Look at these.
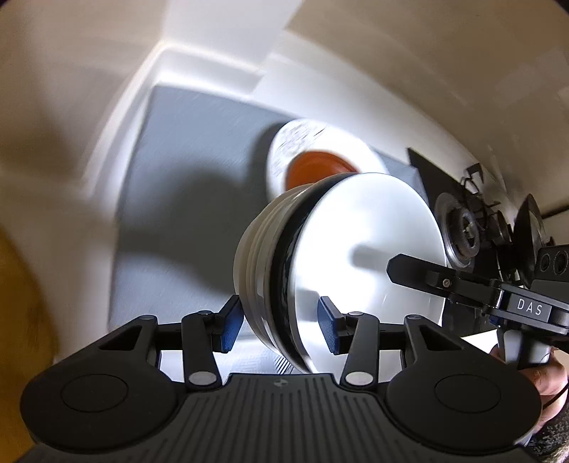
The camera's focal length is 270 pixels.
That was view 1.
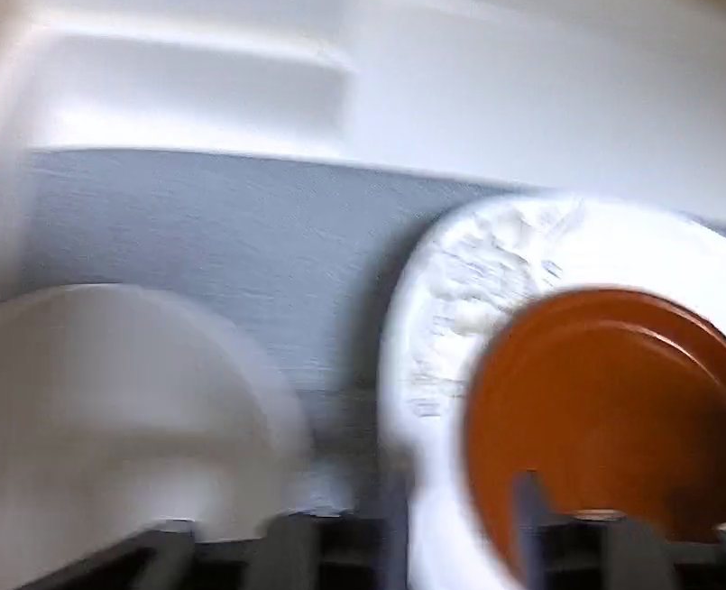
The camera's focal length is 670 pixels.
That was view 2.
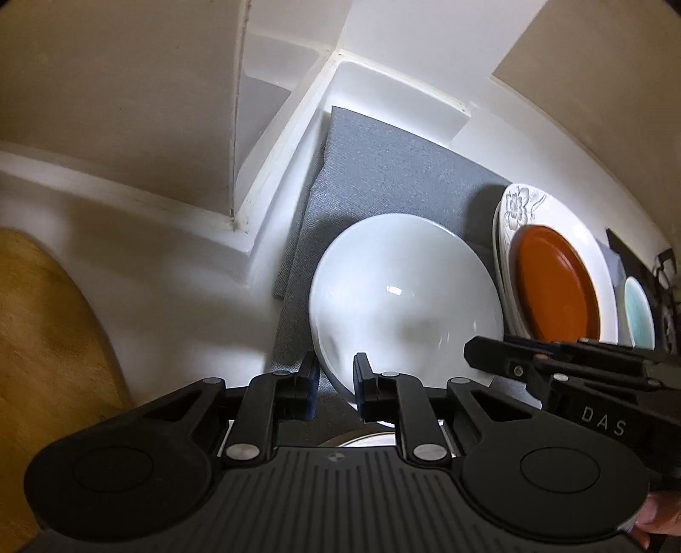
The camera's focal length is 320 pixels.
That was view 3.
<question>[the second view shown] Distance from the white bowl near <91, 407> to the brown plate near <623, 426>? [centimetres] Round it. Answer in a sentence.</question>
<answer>distance from the brown plate near <623, 426> to the white bowl near <91, 407> is roughly 20 cm</answer>
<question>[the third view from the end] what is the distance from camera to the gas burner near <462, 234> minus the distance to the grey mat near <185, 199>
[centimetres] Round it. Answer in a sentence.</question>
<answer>Taking the grey mat near <185, 199> as the reference, the gas burner near <462, 234> is farther away by 21 cm.</answer>
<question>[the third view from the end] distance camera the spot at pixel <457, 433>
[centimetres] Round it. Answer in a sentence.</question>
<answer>Judging by eye, the spot at pixel <457, 433> is 3 cm from the camera.</answer>
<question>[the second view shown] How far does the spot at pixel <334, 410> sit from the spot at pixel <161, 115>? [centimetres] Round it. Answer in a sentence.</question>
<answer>The estimated distance from the spot at pixel <334, 410> to the spot at pixel <161, 115> is 16 cm.</answer>
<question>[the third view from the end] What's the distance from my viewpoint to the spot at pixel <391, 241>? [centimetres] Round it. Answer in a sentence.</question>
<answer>Seen from the camera, the spot at pixel <391, 241> lies at a depth of 17 cm.</answer>
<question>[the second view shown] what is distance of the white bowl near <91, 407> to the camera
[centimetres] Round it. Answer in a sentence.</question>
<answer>The range from the camera to the white bowl near <91, 407> is 21 cm.</answer>
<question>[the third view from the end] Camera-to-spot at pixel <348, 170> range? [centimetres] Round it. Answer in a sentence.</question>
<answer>Measured from the camera, the spot at pixel <348, 170> is 37 cm away.</answer>
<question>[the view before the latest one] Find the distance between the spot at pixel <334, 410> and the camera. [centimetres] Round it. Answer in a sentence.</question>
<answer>The camera sees the spot at pixel <334, 410> at a depth of 25 cm.</answer>
